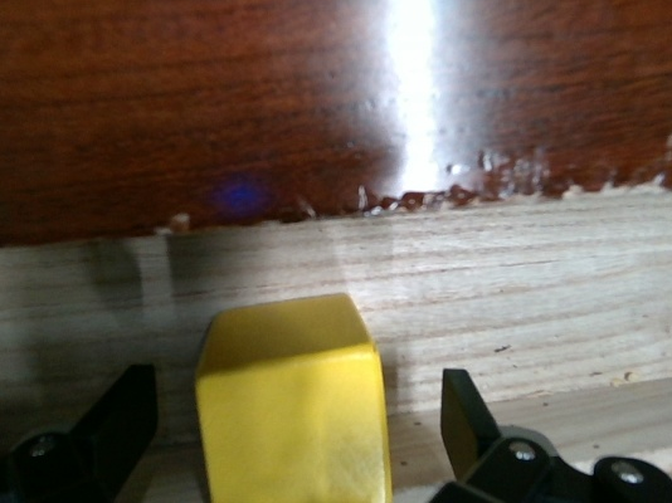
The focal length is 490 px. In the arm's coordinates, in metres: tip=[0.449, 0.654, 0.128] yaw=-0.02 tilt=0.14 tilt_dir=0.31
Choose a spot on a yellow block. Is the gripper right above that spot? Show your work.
Yellow block: pixel (288, 380)
Spot straight below the gripper: (303, 380)
Gap right in the image ≈ -0.005 m
Gap up in the image ≈ 0.016 m
Image right, in the arm's axes = (cos(yaw), sin(yaw)) = (cos(-0.02), sin(-0.02)) = (1.000, -0.020)
Image up, in the arm's axes = (-sin(yaw), cos(yaw)) = (0.020, 1.000)
Move = gap right · image right + gap up · image up = -0.005 · (1.000, -0.020) + 0.016 · (0.020, 1.000) = (-0.005, 0.016) m
Goal = tip + move = (0.449, 0.654) + (-0.005, 0.016) = (0.444, 0.670) m
Length of the move = √((-0.005)² + 0.016²) = 0.017 m
Lined up (within 0.02 m)? 0.017 < 0.02, so yes
